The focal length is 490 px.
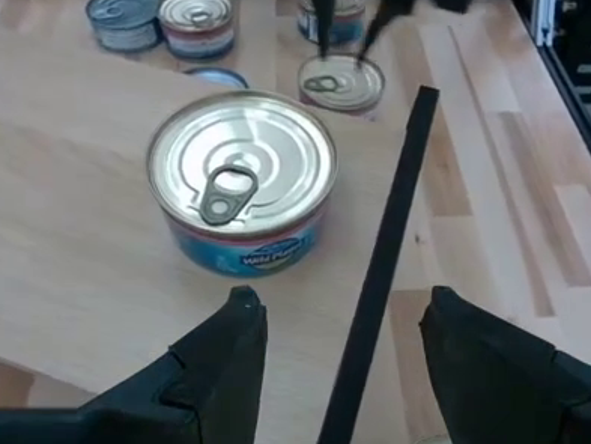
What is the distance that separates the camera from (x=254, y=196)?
20.9 centimetres

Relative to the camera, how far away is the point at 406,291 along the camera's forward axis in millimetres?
398

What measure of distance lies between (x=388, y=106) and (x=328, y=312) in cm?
35.9

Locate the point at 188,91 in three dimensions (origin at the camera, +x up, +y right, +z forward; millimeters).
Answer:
(82, -67, 306)

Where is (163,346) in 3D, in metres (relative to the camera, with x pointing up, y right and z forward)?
(-0.054, -0.058, 0.211)

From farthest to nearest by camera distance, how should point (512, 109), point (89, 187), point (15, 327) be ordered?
1. point (512, 109)
2. point (89, 187)
3. point (15, 327)

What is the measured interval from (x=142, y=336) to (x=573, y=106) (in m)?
0.530

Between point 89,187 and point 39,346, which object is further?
point 89,187

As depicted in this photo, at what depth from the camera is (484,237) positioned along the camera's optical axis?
43.2cm

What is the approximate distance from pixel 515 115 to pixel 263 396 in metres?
0.454

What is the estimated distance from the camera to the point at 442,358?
9.2 centimetres

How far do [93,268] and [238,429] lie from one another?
0.176 meters

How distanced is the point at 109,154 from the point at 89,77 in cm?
7.0

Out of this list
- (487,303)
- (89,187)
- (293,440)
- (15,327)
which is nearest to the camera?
(293,440)

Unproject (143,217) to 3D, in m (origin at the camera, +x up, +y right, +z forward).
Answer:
(0.002, -0.078, 0.249)

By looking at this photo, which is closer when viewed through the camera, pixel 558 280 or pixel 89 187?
pixel 89 187

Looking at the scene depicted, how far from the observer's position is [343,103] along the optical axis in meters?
0.492

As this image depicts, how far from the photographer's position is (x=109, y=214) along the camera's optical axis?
9.83 inches

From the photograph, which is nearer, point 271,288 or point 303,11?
point 271,288

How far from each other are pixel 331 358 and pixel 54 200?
0.163m

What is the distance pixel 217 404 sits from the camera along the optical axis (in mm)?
66

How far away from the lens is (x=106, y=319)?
0.711 ft

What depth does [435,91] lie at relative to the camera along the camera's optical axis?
0.869 feet
